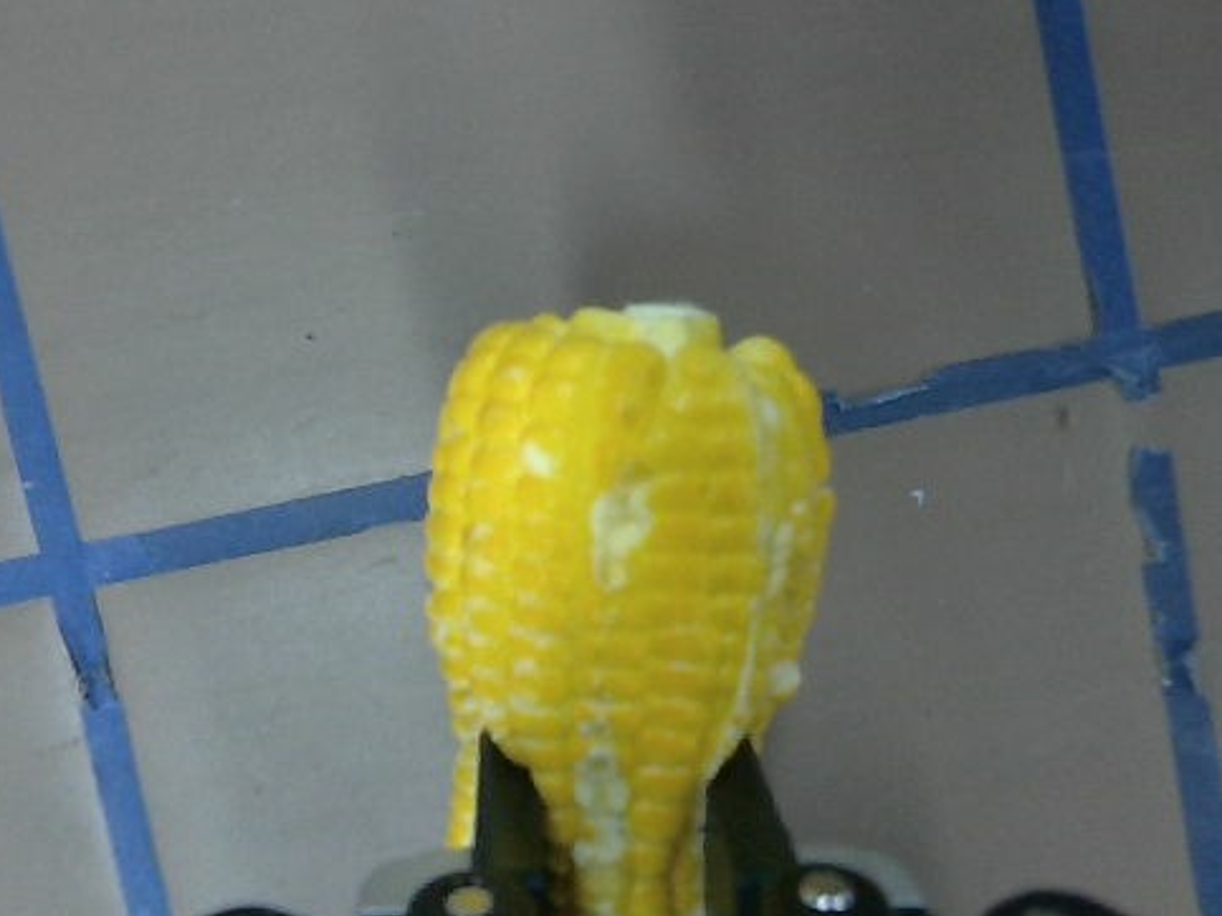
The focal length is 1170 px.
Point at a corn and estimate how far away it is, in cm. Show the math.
Position in the image: (633, 504)
Edge pixels: (436, 645), (800, 645)
Span in pixels = 800 - 436 = 364 px
Real span ~ 4.9 cm
Depth = focal length * real span / span in pixels = 1170 * 4.9 / 364 = 15.8 cm
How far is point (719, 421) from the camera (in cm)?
14.6
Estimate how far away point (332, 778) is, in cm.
26.4
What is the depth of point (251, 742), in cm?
26.4
